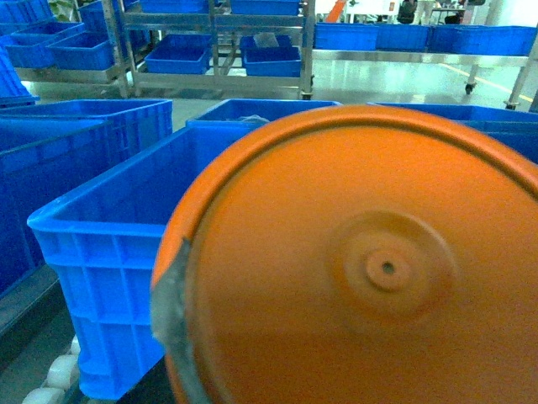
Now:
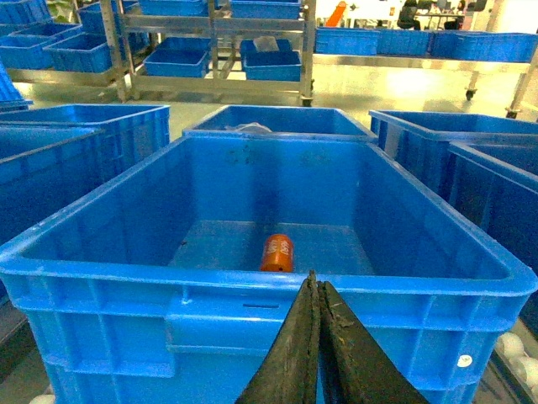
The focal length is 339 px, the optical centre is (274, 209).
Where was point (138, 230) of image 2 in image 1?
[148, 209]
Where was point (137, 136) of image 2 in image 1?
[141, 130]
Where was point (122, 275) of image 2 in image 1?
[141, 231]
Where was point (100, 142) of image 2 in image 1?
[107, 133]
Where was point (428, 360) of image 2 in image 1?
hidden
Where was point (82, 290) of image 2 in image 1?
[106, 248]
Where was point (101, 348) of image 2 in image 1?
[122, 301]
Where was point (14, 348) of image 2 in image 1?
[38, 316]
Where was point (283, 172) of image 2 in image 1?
hidden
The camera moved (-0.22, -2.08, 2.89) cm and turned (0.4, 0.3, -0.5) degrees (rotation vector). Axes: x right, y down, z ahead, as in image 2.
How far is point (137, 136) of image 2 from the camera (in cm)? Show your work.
Match in image 1: (141, 130)
Lens distortion: small
Corrected for the turn = (141, 130) rotated by (-0.4, -0.3, 0.5) degrees = (140, 131)
Shift in y = 131 − 136 = -5 px, too small to triangulate
Estimated depth ≈ 80.7 cm
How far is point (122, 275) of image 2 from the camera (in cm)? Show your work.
Match in image 1: (141, 231)
Lens distortion: small
Corrected for the turn = (141, 231) rotated by (-0.4, -0.3, 0.5) degrees = (139, 232)
Shift in y = 232 − 275 = -43 px
Pixels from centre = 232 − 209 = 23 px
Depth = (focal length × move down − pixels from centre × move ahead) / shift = (339 × (-2.08) − 23 × 2.89) / (-43) = (-705.12 − 66.47) / (-43) = -771.59 / (-43) = 17.9 cm
